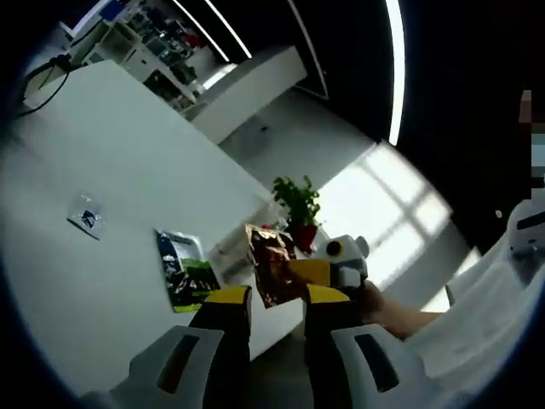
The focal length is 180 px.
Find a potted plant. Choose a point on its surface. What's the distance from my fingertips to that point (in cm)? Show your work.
Where the fingertips would meet: at (272, 272), depth ≈ 12.4 cm
Potted plant: at (298, 199), depth ≈ 113.0 cm
Forward = object depth − fingertip depth = 113.0 − 12.4 = 100.6 cm
Right of the fingertips ≈ 14.4 cm
Down from the fingertips ≈ -7.2 cm
Total distance = √(forward² + right² + down²) = √(100.6² + 14.4² + (-7.2)²) = 101.9 cm
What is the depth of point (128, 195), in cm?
25.1
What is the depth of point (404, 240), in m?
2.058
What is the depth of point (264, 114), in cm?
365.1
